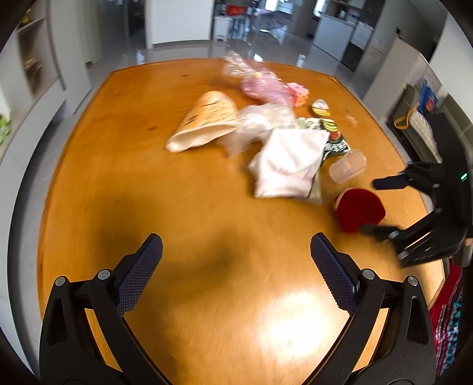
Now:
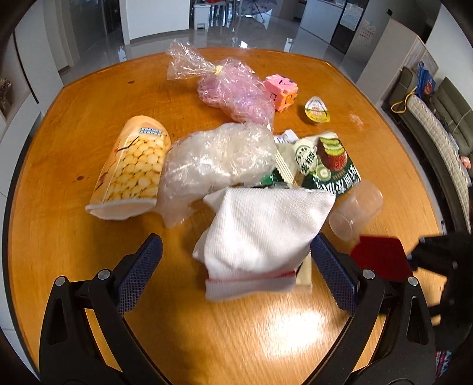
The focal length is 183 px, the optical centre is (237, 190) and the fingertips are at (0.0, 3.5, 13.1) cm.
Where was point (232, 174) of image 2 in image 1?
[273, 126]
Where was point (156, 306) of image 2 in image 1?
[215, 206]
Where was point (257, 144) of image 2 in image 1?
[286, 115]
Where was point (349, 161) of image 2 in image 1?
[341, 136]
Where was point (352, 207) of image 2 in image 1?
[343, 161]
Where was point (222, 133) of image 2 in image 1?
[266, 107]
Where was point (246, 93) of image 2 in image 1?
[276, 90]
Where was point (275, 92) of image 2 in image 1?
[293, 93]
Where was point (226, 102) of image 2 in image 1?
[263, 95]
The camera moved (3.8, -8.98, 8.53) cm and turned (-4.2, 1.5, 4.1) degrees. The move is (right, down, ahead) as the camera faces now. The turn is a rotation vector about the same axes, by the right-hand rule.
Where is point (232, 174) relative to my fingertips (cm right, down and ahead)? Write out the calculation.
In image 1: (273, 126)
Lens distortion: too large to triangulate
Depth by eye ≈ 12.8 cm
Right of the camera = (x - centre x) * depth / focal length = (232 - 237) * 12.8 / 183 = -0.3 cm
Down from the camera = (y - centre y) * depth / focal length = (174 - 190) * 12.8 / 183 = -1.1 cm
Offset = (right, down, depth) - fingertips = (-0.3, -1.1, 12.8) - (0.0, 3.5, 13.1) = (-0.3, -4.6, -0.3) cm
Between the fingers? no
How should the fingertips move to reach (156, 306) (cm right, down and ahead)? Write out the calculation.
In image 1: (215, 206)
Lens distortion: too large to triangulate
Depth by eye ≈ 11.7 cm
Right of the camera ≈ -6.7 cm
Down from the camera ≈ 9.6 cm
Offset = (right, down, depth) - fingertips = (-6.7, 9.6, 11.7) - (0.0, 3.5, 13.1) = (-6.7, 6.1, -1.4) cm
Between the fingers? no
